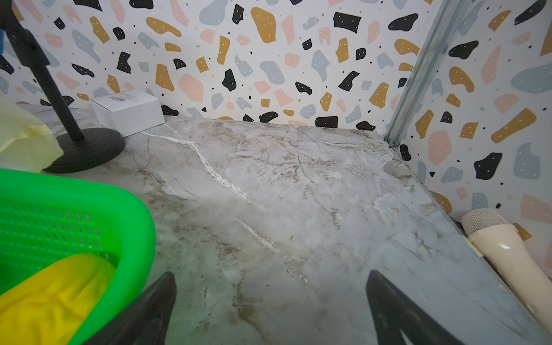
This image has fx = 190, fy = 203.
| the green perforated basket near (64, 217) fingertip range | 0.169 metres |
